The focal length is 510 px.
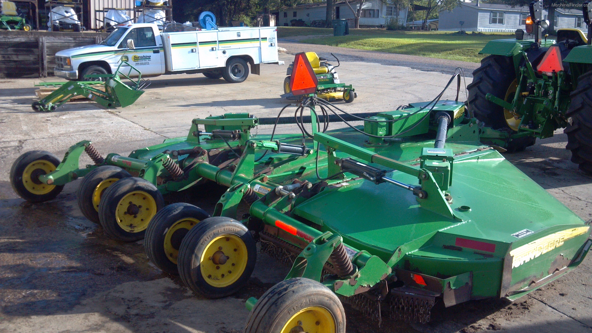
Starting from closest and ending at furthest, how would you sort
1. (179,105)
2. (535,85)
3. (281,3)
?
(535,85), (179,105), (281,3)

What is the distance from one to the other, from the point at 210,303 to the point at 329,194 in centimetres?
127

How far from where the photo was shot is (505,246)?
334 cm

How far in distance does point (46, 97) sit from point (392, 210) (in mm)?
10430

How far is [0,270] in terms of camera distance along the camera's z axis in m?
4.29

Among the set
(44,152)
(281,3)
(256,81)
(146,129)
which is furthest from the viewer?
(281,3)

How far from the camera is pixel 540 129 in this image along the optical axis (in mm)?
7270

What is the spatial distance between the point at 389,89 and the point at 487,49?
6.51 metres

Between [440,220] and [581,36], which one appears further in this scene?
[581,36]

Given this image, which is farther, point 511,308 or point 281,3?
point 281,3

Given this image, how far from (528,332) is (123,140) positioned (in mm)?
7415

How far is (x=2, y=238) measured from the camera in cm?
499

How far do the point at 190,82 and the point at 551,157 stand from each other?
40.4ft

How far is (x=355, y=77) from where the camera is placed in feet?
56.8

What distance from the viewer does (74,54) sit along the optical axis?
1453cm

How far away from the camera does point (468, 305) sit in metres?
3.79

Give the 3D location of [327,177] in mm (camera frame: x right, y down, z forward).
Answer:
(270, 98, 4398)

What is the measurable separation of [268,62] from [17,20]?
1377 centimetres

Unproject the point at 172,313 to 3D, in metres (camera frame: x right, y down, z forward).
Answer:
(-0.87, 1.04, 3.61)

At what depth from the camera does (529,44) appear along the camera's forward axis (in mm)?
7926

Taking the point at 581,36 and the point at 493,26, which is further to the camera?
the point at 493,26

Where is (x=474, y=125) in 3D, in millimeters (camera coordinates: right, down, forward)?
(2015, -468, 5754)

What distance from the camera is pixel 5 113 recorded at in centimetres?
1174
